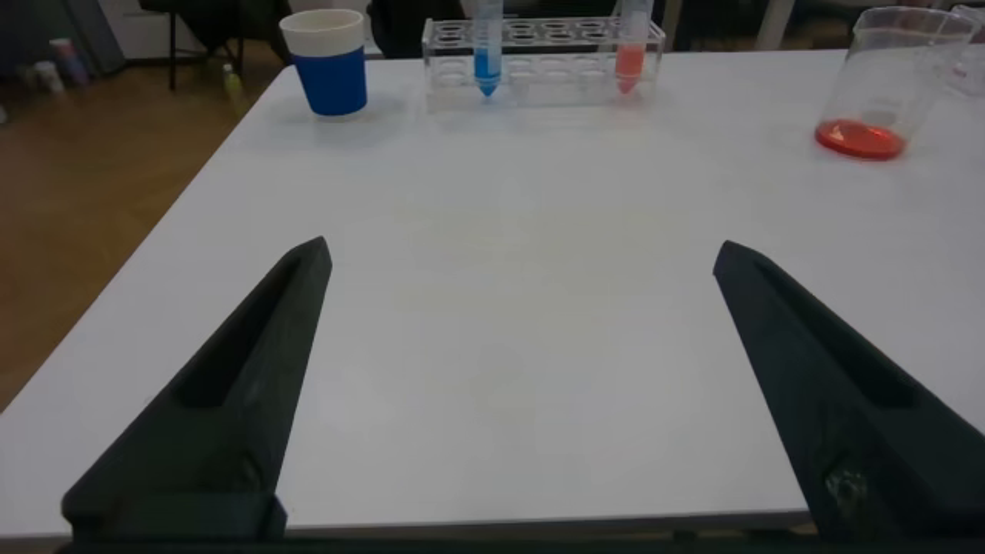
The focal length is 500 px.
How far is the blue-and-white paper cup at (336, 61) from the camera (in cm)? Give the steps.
Real size ≈ 6.4 cm
Edges: (294, 63), (363, 60)
Size in the image = √((363 − 294)² + (63 − 60)²) = 69 px
Distance from the camera = focal length × real size ÷ size in the image = 500 × 6.4 ÷ 69 = 46.4 cm
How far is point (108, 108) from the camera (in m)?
2.320
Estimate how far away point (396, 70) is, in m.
0.605
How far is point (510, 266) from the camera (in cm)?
33.6
